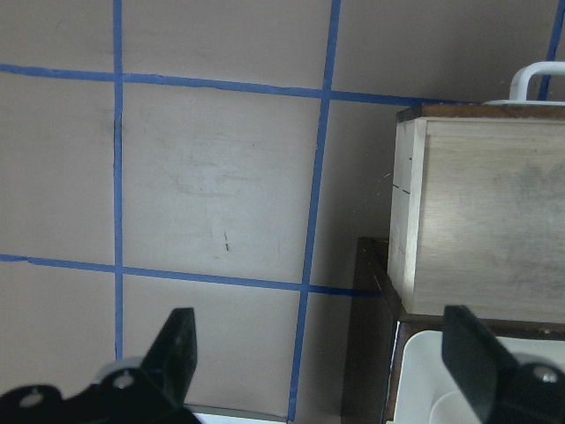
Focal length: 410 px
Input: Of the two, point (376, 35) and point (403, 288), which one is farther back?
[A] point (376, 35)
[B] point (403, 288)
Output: A
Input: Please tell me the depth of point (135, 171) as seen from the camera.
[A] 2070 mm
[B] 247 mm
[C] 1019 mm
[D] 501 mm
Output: D
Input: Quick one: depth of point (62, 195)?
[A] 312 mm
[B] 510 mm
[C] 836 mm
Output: B
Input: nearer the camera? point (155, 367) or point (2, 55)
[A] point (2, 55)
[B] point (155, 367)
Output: B
